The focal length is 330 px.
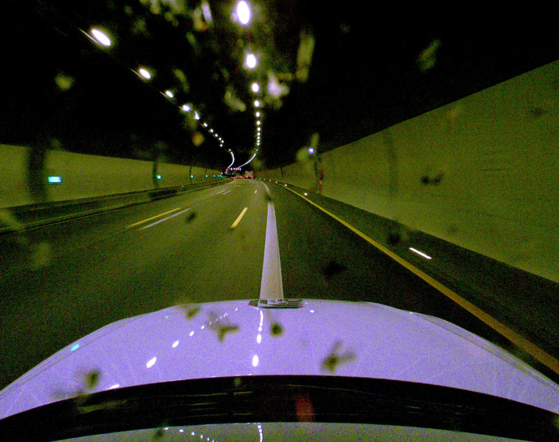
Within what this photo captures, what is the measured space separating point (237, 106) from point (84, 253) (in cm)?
2575

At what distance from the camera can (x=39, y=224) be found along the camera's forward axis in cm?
1041

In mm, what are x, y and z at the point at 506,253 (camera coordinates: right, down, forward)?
(3740, 495, 5767)

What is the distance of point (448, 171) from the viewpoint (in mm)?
7733

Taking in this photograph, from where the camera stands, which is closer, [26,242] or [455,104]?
[455,104]

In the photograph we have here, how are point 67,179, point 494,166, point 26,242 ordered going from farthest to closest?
point 67,179 > point 26,242 > point 494,166

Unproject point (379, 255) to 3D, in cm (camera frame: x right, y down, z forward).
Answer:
(188, 62, 652)

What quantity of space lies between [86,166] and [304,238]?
2047 cm

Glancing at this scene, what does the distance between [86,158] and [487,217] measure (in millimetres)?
23904

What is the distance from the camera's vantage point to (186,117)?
31458 millimetres

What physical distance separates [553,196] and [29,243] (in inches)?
401

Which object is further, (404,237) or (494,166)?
(404,237)

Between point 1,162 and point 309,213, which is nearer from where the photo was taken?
point 309,213

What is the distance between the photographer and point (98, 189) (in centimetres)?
2432

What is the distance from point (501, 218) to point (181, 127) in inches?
1320

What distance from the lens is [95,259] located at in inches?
251

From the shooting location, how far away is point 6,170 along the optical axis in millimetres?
15611

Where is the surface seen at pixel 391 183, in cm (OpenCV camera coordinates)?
(380, -130, 1140)

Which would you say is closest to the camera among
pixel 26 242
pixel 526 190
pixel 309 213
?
pixel 526 190

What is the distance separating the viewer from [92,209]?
13546 millimetres

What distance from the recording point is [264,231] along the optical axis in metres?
9.38

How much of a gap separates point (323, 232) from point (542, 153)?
5.03 m

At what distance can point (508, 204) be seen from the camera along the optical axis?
5845 mm
